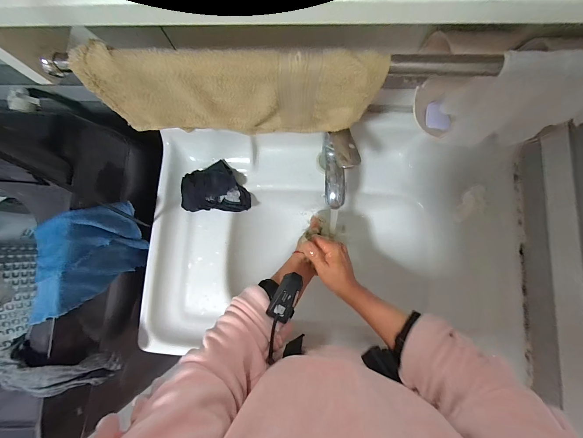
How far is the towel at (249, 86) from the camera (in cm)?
32.7
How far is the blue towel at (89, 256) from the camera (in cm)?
46.2
